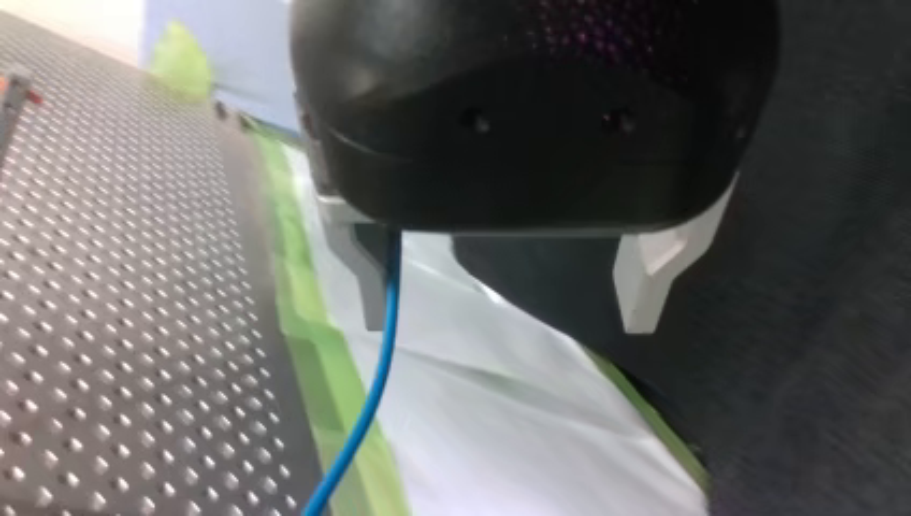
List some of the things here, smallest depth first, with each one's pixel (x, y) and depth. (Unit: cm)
green tape: [331, 390]; 43.3 cm
white sheet: [488, 409]; 53.8 cm
black fabric: [785, 353]; 62.3 cm
green tape: [677, 448]; 70.3 cm
green tape: [179, 61]; 82.1 cm

